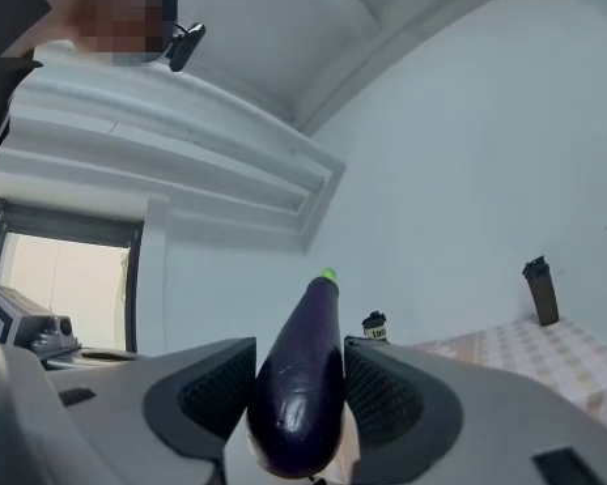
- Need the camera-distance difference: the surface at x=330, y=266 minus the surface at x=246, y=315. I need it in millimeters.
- Roughly 328 mm.
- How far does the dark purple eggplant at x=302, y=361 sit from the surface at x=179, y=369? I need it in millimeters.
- Roughly 61 mm.
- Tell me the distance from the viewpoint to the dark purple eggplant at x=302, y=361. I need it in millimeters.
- Roughly 96 mm.
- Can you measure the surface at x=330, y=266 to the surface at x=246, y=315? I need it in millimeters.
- Roughly 630 mm.
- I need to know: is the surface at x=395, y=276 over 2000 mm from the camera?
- No.
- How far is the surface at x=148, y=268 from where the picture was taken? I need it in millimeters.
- Roughly 704 mm.
